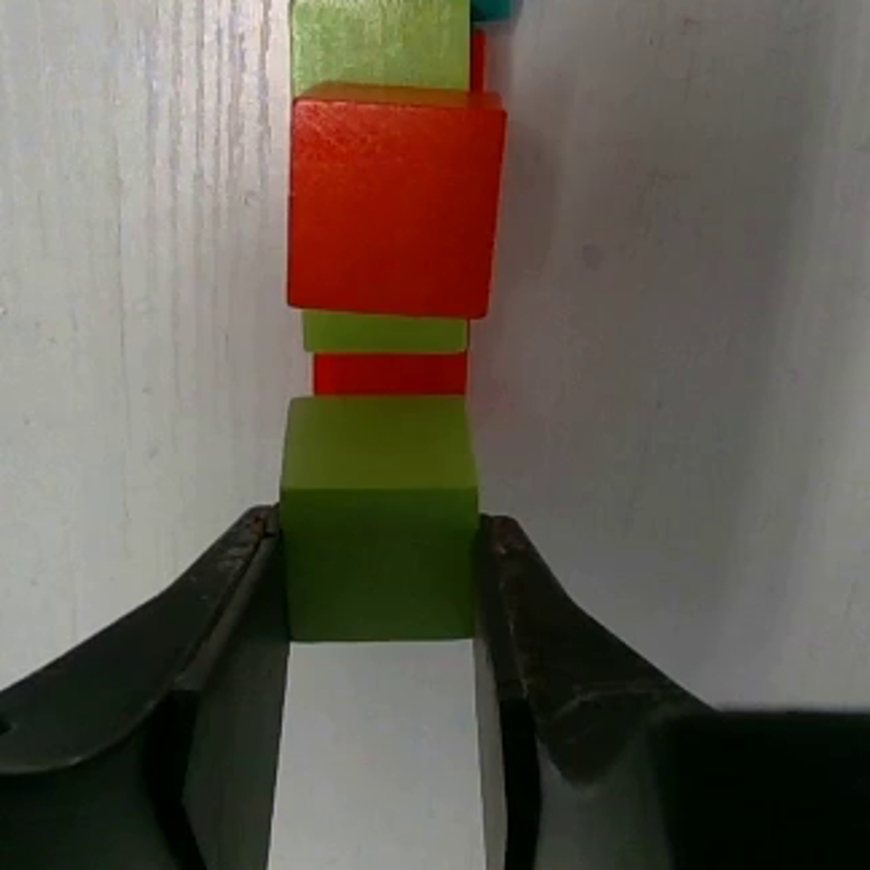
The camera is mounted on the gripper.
Operator: With respect to the red wooden cube near column 398, row 167, what is the relative position of the lime-green cube near column 379, row 476 along the camera's left/right, up/down and forward/back axes?
Robot: left by 0.1 inches, down by 1.4 inches, forward by 0.5 inches
Operator: Is the lime-green cube near column 379, row 476 too wide relative to a 0.54 inches gripper opening? Yes or no?
Robot: yes
